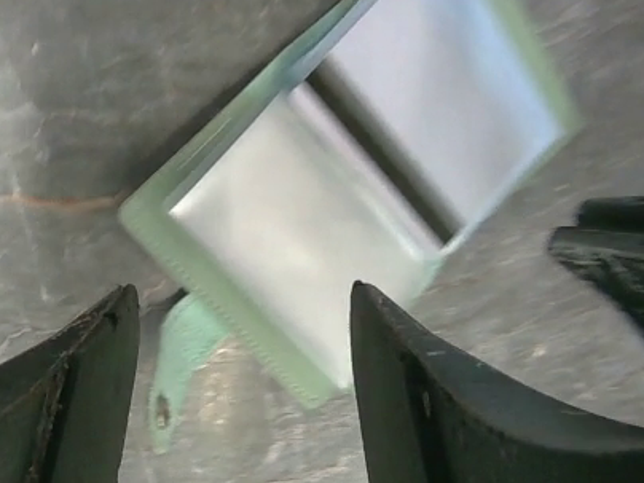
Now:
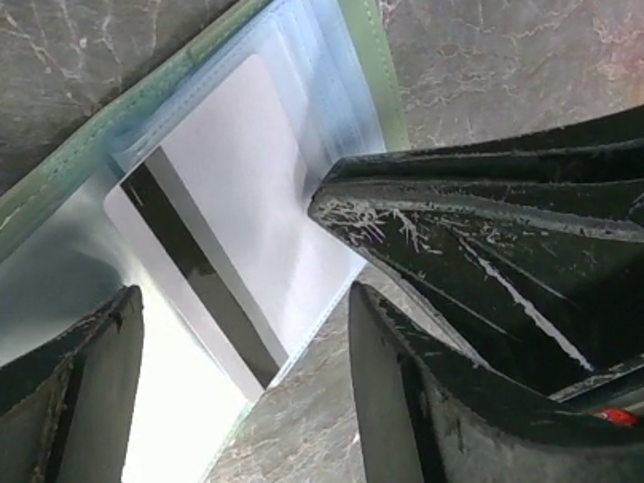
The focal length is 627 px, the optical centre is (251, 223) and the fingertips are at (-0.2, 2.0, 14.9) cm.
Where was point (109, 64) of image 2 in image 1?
[282, 25]
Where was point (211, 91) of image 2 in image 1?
[363, 14]
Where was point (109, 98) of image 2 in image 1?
[285, 44]
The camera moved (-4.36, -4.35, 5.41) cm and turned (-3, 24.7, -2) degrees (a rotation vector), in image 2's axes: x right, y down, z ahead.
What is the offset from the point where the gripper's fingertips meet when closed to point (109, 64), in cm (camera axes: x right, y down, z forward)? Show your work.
In image 1: (282, 25)
Lens distortion: small
Without the rotation = (282, 25) rotated by (3, -24.7, 2) degrees = (6, -32)
Parallax in x = 6 - 109 = -103 px
Pixels from centre = 6 - 251 = -245 px
Depth = (focal length · move right - pixels from centre · move ahead) / parallax = (627 · (-4.36) - (-245) · 5.41) / (-103) = (-2733.72 - (-1325.45)) / (-103) = -1408.27 / (-103) = 13.7 cm
Right of the camera = (x - centre x) · depth / focal length = (109 - 251) · 13.7 / 627 = -3.1 cm
Down from the camera = (y - centre y) · depth / focal length = (64 - 223) · 13.7 / 627 = -3.5 cm
Offset = (right, down, depth) - fingertips = (-3.1, -3.5, 13.7) - (-0.2, 2.0, 14.9) = (-2.9, -5.5, -1.2) cm
Between the fingers? no
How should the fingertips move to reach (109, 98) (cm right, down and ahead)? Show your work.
In image 1: (285, 44)
Lens distortion: small
Without the rotation = (285, 44) rotated by (3, -24.7, 2) degrees = (9, -11)
Parallax in y = -11 - 98 = -109 px
Pixels from centre = -11 - 223 = -234 px
Depth = (focal length · move down - pixels from centre · move ahead) / parallax = (627 · (-4.35) - (-234) · 5.41) / (-109) = (-2727.45 - (-1265.94)) / (-109) = -1461.51 / (-109) = 13.4 cm
Right of the camera = (x - centre x) · depth / focal length = (109 - 251) · 13.4 / 627 = -3.0 cm
Down from the camera = (y - centre y) · depth / focal length = (98 - 223) · 13.4 / 627 = -2.7 cm
Offset = (right, down, depth) - fingertips = (-3.0, -2.7, 13.4) - (-0.2, 2.0, 14.9) = (-2.8, -4.7, -1.5) cm
Between the fingers? no
